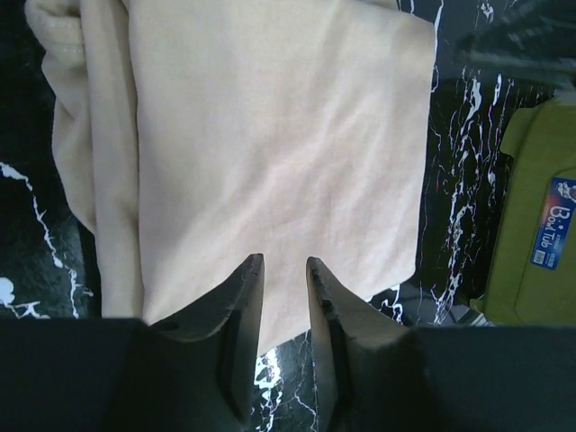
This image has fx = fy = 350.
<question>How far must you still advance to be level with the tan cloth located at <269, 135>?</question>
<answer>About 7.1 centimeters.</answer>
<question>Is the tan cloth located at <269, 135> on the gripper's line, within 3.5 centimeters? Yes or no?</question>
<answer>yes</answer>
